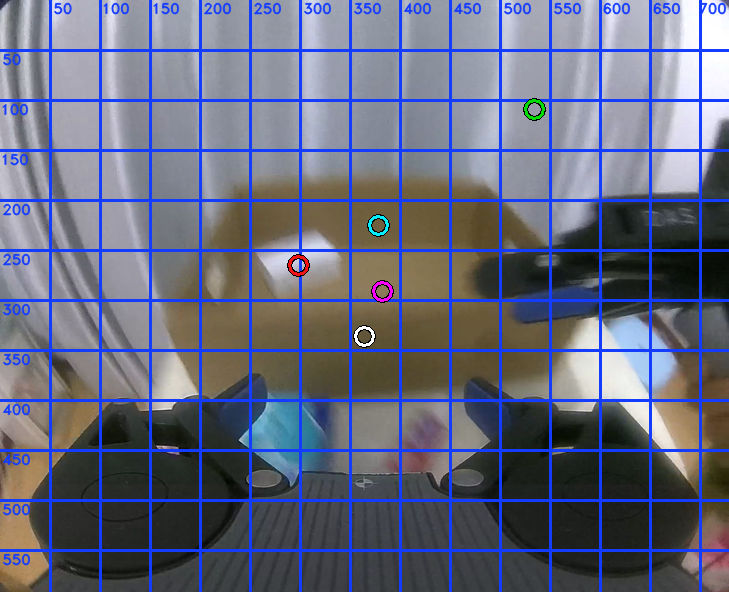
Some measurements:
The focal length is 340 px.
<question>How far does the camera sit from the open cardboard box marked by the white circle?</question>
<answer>25.1 centimetres</answer>
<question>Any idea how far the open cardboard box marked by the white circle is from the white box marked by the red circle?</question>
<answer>19.5 centimetres</answer>
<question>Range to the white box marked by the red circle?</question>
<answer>41.4 centimetres</answer>
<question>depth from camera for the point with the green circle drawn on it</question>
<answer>49.4 centimetres</answer>
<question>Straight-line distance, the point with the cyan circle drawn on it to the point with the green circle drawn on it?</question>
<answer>38.0 centimetres</answer>
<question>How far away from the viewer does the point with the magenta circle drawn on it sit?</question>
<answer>43.9 centimetres</answer>
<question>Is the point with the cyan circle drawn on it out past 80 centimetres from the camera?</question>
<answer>no</answer>
